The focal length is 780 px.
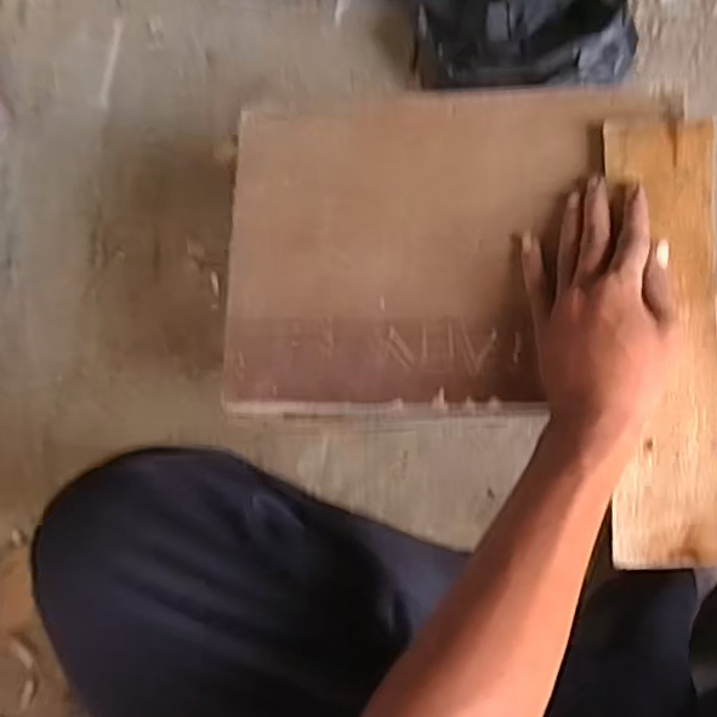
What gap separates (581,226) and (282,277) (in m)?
0.214

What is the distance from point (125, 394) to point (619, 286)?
578 millimetres

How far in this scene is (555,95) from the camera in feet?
1.762

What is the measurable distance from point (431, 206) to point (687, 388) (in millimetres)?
219

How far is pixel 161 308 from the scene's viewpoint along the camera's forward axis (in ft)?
2.841

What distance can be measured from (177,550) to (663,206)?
35.1 cm

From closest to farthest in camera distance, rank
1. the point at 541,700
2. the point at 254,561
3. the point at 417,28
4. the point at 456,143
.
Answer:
the point at 541,700 → the point at 254,561 → the point at 456,143 → the point at 417,28

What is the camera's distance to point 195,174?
87.1 cm

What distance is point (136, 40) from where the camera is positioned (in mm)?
948

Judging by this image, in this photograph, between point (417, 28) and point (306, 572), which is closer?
point (306, 572)

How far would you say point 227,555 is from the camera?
1.350ft

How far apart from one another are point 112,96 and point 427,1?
1.172ft

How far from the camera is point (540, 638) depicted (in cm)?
34.7

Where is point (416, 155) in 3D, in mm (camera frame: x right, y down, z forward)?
(49, -141, 566)

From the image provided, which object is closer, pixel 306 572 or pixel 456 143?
pixel 306 572

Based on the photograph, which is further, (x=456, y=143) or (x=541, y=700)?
(x=456, y=143)

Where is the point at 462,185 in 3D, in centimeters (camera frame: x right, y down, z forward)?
(7.9, -11.8, 54.6)

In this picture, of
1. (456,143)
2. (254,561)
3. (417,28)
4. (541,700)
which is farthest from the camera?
(417,28)

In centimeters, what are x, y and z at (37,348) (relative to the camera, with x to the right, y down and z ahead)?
(-30.6, -0.3, 90.8)

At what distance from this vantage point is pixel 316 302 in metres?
0.569

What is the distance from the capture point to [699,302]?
0.459m

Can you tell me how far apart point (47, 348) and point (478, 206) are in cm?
54.0

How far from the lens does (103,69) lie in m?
0.950
